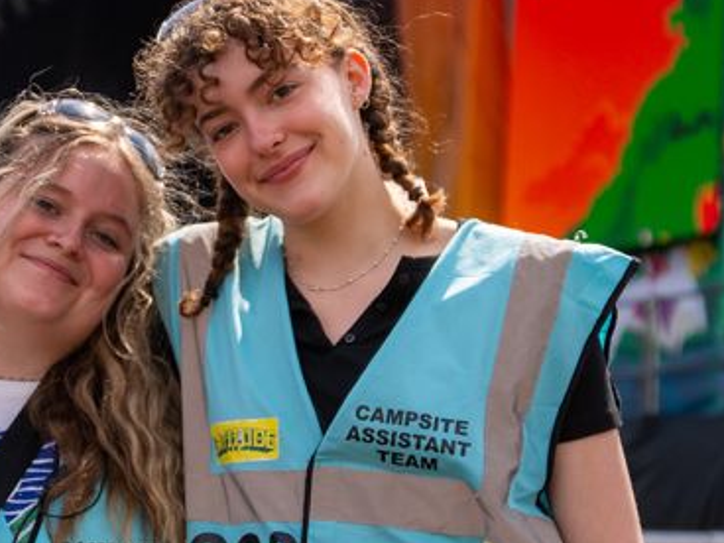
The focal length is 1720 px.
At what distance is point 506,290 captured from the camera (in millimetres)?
2234

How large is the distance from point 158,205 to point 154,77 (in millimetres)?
246

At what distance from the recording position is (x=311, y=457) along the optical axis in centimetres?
218

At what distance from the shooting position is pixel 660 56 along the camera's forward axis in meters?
11.1

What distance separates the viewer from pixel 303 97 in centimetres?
229

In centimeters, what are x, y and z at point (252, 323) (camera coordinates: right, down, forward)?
(-15, 7, 233)

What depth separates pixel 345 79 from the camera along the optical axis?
7.87 ft

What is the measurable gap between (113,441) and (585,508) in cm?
64

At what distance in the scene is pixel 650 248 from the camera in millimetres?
11358

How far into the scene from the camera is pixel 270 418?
2218mm

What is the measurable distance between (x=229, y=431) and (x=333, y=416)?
0.48 ft

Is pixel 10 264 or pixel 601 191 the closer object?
pixel 10 264

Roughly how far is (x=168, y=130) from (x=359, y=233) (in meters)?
0.31

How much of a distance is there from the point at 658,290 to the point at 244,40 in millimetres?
9262

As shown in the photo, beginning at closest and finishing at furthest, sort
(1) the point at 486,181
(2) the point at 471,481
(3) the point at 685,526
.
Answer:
1. (2) the point at 471,481
2. (3) the point at 685,526
3. (1) the point at 486,181

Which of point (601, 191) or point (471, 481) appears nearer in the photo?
point (471, 481)

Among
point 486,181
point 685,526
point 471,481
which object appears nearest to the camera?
point 471,481

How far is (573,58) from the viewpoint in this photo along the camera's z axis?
1173 centimetres

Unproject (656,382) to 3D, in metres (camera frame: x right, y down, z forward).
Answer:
(1.87, 0.71, 11.11)

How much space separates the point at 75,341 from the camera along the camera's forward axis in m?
2.45

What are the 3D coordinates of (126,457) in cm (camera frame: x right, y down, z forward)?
(-32, 25, 231)

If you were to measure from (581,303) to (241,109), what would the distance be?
0.52m

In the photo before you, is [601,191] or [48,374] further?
[601,191]
